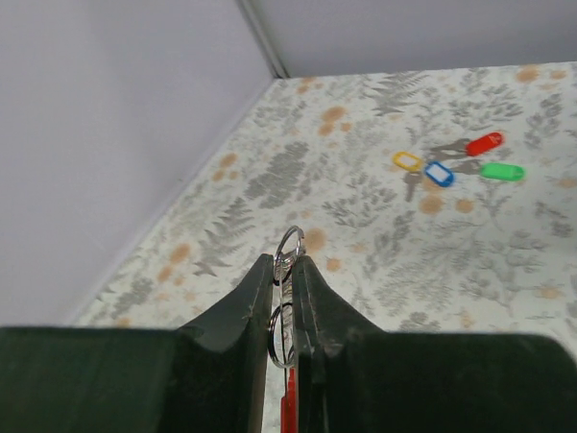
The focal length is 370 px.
Which one is closer up, pixel column 157, row 153 or pixel column 7, row 37?
A: pixel column 157, row 153 B: pixel column 7, row 37
B
How far back from the lens is pixel column 321, row 134?
A: 66.1 centimetres B: 36.1 centimetres
A
Let me know the depth of pixel column 36, row 252.
A: 34.8 centimetres B: 100.2 centimetres C: 170.2 centimetres D: 59.0 centimetres
D
Camera distance of pixel column 10, row 376?
A: 5.2 centimetres B: 3.1 centimetres C: 8.8 centimetres
B
is the camera less than 40 centimetres away from pixel column 188, row 254
A: No B: Yes
A
From where this photo was taken, how far away is pixel column 564, row 38?
A: 83.4 centimetres B: 54.9 centimetres
B
Tell me how far it is between pixel column 157, row 153 and pixel column 10, row 376.
A: 73.5 centimetres B: 38.9 centimetres
A
how far between pixel column 188, row 254 and pixel column 36, row 252
A: 14.6 centimetres B: 24.0 centimetres C: 39.6 centimetres D: 8.9 centimetres
B
